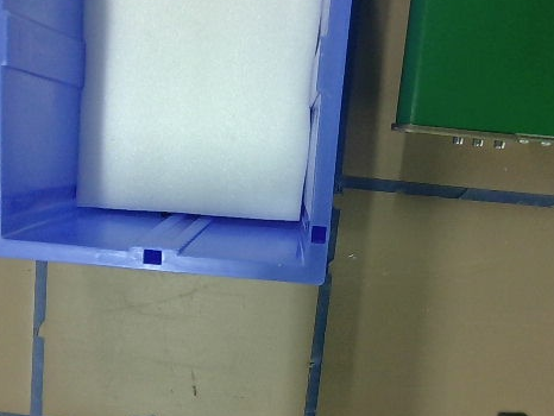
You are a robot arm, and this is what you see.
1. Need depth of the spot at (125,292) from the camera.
That's 470 mm.
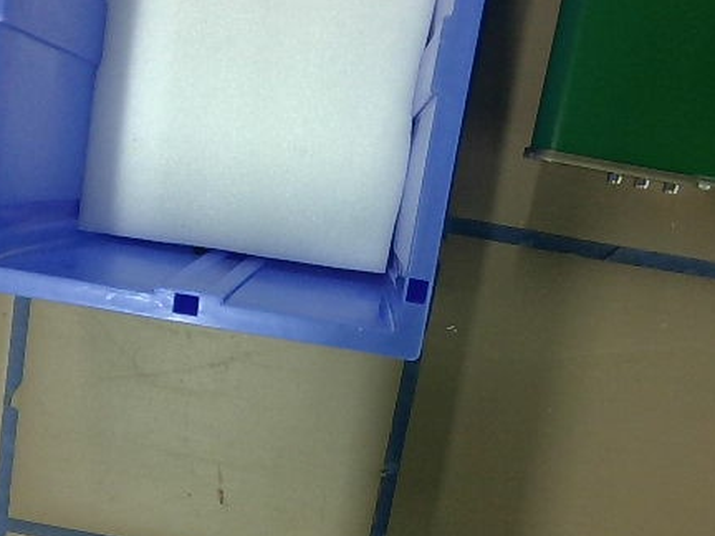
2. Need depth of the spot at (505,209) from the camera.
That's 454 mm.
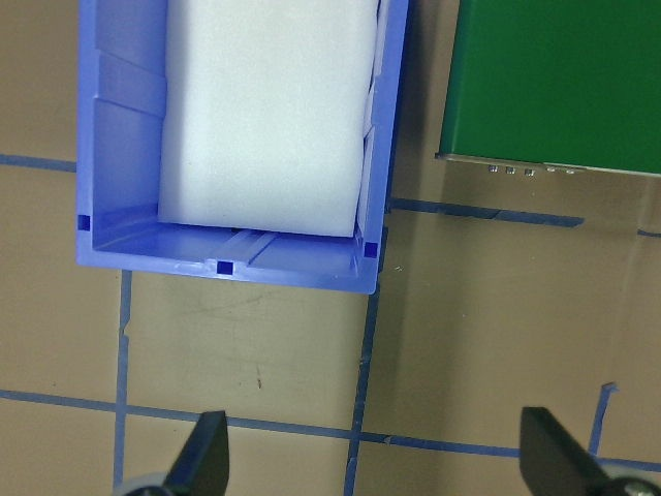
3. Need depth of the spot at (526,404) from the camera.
That's 477 mm.
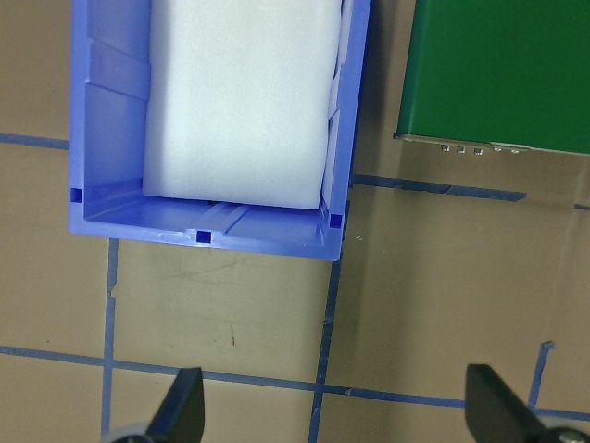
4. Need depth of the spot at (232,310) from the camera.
That's 475 mm.
